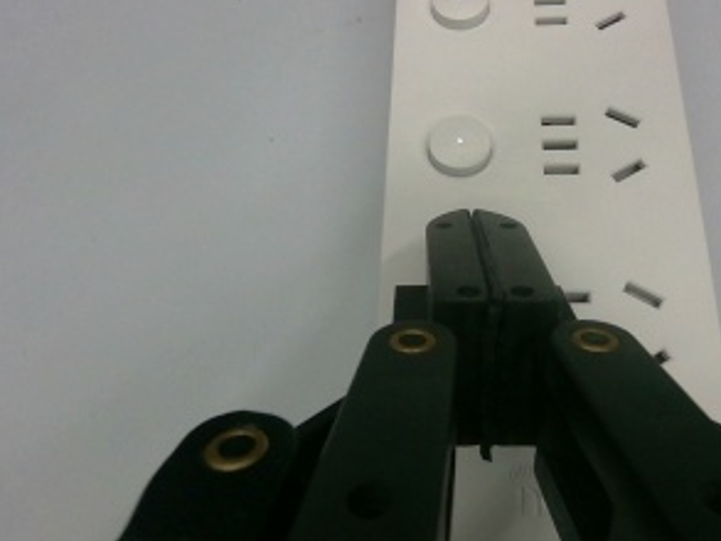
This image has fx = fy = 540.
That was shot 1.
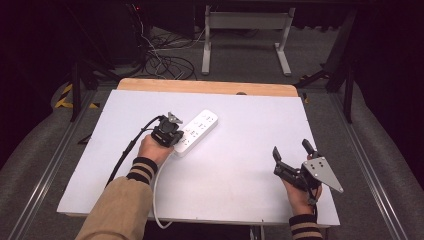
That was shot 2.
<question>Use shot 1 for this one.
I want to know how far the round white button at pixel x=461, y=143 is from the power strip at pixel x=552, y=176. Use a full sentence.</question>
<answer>The round white button at pixel x=461, y=143 and the power strip at pixel x=552, y=176 sit about 0.02 m from each other.</answer>
